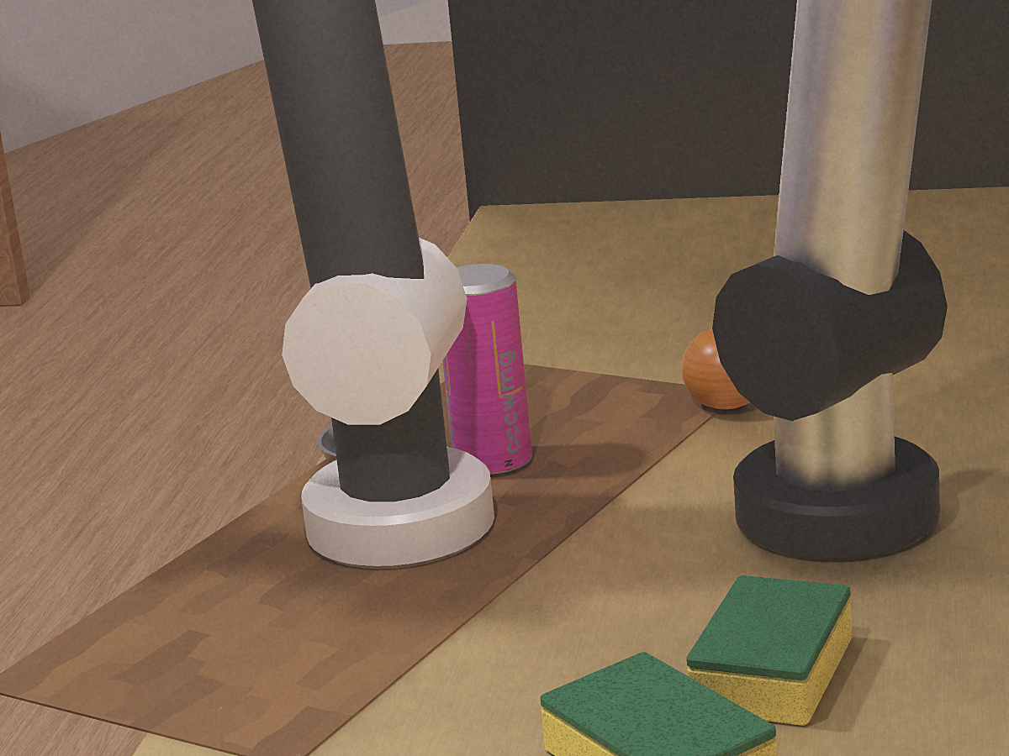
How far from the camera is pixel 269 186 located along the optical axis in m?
4.577

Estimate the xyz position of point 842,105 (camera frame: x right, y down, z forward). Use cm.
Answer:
(18.4, -14.9, 115.8)

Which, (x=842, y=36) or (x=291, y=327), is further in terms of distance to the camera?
(x=291, y=327)

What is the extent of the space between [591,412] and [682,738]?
1.650 ft

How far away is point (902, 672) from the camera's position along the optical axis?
3.679ft

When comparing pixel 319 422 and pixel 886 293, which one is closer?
pixel 886 293

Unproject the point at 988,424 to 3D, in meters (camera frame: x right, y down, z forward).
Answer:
(0.323, 0.031, 1.417)

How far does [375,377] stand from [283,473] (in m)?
1.866

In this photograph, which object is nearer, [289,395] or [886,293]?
[886,293]

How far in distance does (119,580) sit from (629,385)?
1.429m

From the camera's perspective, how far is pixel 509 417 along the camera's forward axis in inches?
54.75

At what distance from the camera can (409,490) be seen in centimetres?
129.7

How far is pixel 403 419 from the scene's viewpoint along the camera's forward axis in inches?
50.40

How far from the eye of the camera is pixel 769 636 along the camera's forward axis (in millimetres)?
1103

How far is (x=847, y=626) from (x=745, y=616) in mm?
61

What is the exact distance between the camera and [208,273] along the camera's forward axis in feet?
13.242

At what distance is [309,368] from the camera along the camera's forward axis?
4.126ft
